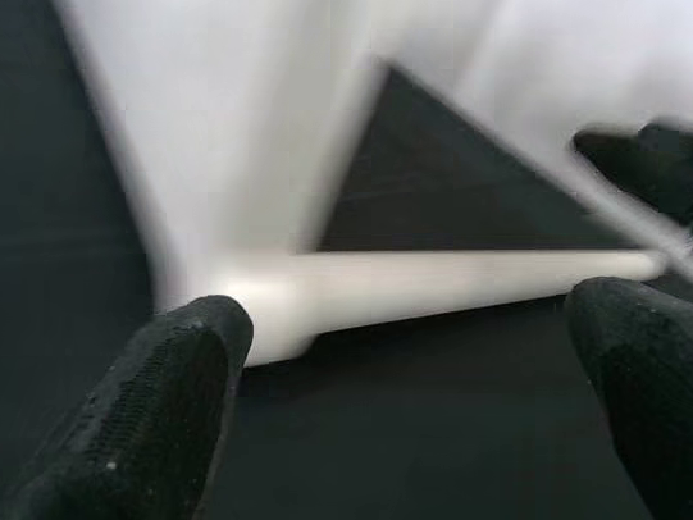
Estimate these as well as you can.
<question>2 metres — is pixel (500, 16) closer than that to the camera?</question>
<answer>yes</answer>
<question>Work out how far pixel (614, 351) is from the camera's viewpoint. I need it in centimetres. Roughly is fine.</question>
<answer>8</answer>
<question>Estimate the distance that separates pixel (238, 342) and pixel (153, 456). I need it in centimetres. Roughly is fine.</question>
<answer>3</answer>
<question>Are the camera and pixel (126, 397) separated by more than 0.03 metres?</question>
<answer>yes</answer>
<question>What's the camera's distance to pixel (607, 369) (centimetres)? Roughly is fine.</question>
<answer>8</answer>
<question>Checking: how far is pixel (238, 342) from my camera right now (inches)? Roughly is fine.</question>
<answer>4</answer>
